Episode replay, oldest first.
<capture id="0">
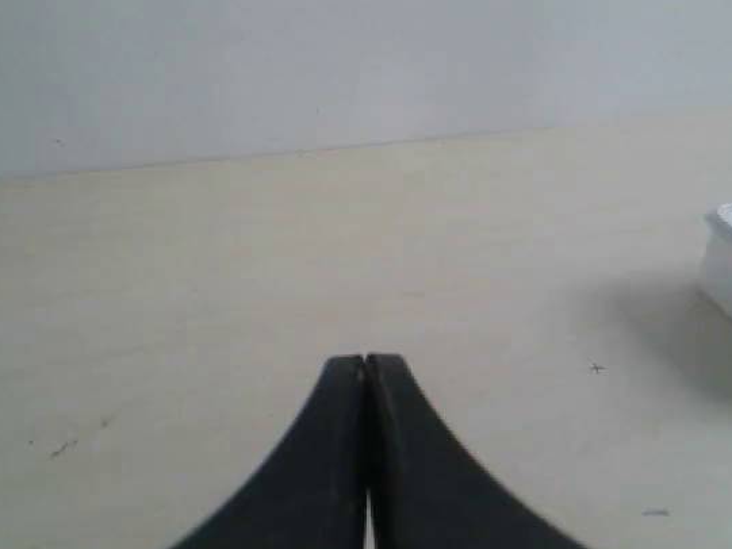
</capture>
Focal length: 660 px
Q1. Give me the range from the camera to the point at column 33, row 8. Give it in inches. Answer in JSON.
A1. {"estimate_in": 21.4}

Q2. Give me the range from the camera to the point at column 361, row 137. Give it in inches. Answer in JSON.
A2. {"estimate_in": 28.3}

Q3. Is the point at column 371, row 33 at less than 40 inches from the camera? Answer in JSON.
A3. {"estimate": true}

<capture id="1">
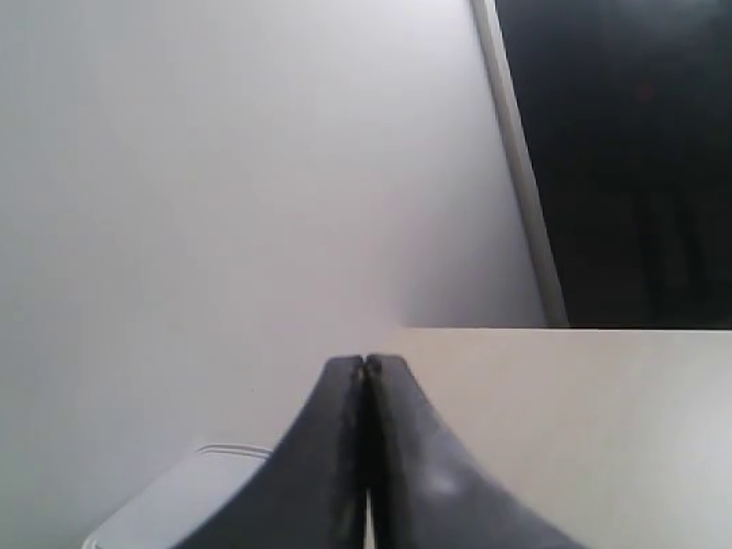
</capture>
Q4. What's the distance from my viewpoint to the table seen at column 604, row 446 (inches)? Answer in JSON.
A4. {"estimate_in": 27.3}

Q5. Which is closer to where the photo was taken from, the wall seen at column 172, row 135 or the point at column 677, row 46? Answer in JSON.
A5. {"estimate": "wall seen at column 172, row 135"}

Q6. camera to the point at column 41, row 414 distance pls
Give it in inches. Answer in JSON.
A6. {"estimate_in": 25.1}

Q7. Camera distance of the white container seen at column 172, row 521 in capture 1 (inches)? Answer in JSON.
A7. {"estimate_in": 26.6}

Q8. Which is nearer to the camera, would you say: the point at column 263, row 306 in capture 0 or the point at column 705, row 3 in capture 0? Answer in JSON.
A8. {"estimate": "point at column 263, row 306 in capture 0"}

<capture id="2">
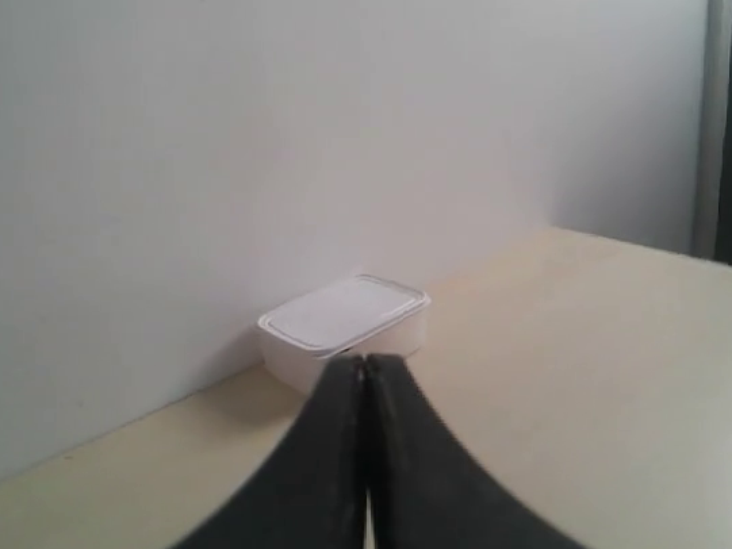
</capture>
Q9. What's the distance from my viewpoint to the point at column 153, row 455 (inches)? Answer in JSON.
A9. {"estimate_in": 26.2}

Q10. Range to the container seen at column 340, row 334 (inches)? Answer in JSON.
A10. {"estimate_in": 28.4}

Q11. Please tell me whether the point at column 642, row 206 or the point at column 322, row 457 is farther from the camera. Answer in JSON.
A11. {"estimate": "point at column 642, row 206"}

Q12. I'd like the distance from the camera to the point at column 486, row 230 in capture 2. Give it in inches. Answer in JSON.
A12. {"estimate_in": 41.0}

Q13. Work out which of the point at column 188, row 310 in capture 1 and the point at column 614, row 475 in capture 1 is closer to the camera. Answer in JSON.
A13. {"estimate": "point at column 614, row 475 in capture 1"}

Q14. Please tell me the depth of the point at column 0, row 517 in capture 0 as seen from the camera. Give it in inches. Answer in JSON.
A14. {"estimate_in": 12.8}

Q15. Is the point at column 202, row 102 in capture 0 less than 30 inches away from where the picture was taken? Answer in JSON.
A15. {"estimate": true}

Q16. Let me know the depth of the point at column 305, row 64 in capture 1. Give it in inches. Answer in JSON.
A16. {"estimate_in": 37.5}

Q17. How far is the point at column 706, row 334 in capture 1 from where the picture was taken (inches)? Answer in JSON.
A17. {"estimate_in": 33.4}

